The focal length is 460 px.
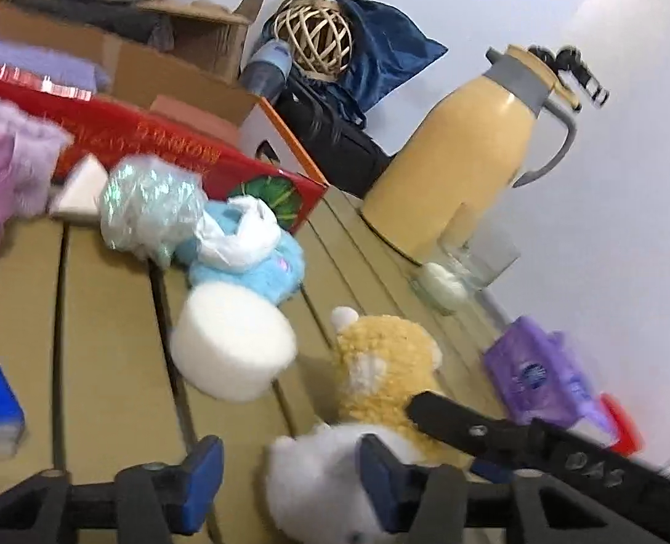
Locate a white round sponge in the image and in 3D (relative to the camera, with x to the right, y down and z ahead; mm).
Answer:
(233, 354), at (-45, 36, 200)

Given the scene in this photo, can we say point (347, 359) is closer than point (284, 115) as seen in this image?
Yes

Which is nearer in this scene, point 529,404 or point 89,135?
point 89,135

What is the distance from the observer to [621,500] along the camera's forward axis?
0.134 metres

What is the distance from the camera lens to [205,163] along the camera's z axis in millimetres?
289

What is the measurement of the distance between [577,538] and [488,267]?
435mm

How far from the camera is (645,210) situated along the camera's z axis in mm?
1585

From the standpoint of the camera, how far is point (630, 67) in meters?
1.446

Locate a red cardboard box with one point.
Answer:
(147, 138)

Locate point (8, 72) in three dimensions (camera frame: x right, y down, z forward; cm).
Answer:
(-18.4, -12.6, 20.2)

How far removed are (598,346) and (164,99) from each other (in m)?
1.977

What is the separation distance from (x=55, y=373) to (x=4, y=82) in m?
0.176

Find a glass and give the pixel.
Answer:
(467, 268)

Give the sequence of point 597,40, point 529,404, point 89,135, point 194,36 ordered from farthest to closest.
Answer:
1. point 597,40
2. point 194,36
3. point 529,404
4. point 89,135

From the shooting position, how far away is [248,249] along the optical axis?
0.839ft

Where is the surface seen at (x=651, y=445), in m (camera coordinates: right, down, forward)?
(1.405, 0.683, 1.548)

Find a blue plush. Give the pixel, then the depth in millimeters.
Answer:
(258, 268), 265 millimeters

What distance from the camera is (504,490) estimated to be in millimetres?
89

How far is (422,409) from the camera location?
0.610 feet

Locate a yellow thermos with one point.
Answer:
(467, 157)

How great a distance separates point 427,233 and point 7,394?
50.0 centimetres

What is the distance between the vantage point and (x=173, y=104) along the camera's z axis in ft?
1.382
